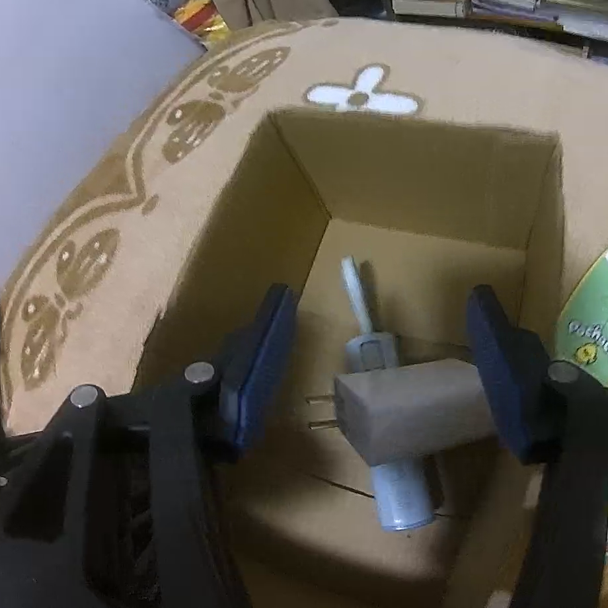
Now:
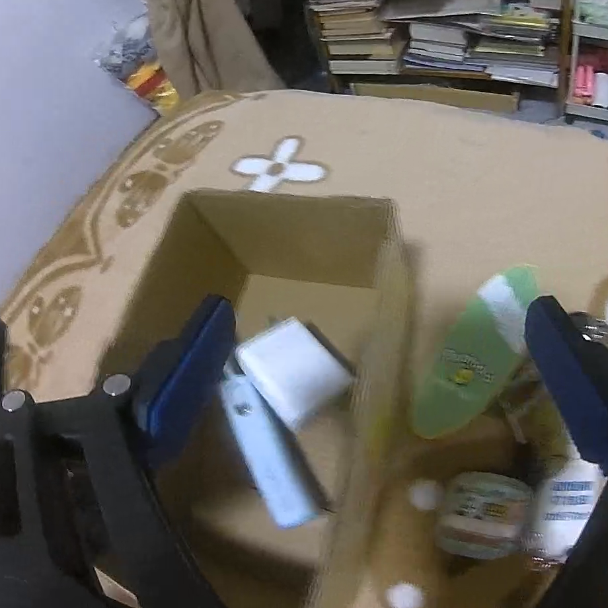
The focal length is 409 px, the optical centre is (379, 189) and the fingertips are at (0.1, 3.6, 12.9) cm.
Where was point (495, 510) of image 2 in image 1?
out of view
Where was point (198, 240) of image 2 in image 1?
[278, 173]
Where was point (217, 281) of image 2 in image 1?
[294, 225]
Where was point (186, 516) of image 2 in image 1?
[236, 512]
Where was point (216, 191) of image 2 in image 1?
[311, 111]
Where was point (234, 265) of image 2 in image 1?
[316, 206]
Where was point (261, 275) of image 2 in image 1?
[345, 220]
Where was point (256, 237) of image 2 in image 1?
[351, 171]
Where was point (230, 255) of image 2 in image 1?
[313, 194]
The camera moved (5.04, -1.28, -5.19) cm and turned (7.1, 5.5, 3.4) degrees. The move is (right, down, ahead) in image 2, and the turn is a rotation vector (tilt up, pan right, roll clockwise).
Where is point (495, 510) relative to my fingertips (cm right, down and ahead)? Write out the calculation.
In image 1: out of view, so can't triangulate
Depth by eye ≈ 17.2 cm
Right of the camera ≈ 6.6 cm
Down from the camera ≈ 18.3 cm
From the fingertips = (right, down, depth) - fingertips = (6.6, 18.3, 17.2) - (0.1, 3.6, 12.9) = (6.5, 14.7, 4.3) cm
Would the fingertips close on that exact spot? no
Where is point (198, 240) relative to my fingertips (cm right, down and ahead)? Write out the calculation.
In image 1: (278, 173)
Lens distortion: too large to triangulate
Depth by eye ≈ 26.5 cm
Right of the camera ≈ -12.6 cm
Down from the camera ≈ 3.6 cm
From the fingertips = (right, down, depth) - fingertips = (-12.6, 3.6, 26.5) - (0.1, 3.6, 12.9) = (-12.7, 0.0, 13.6) cm
Would the fingertips close on that exact spot? no
